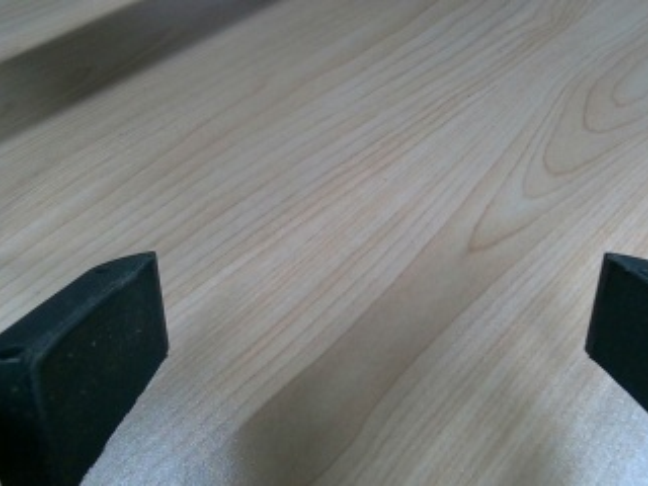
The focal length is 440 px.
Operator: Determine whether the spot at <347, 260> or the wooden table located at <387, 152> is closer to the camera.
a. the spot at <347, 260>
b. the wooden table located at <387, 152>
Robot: a
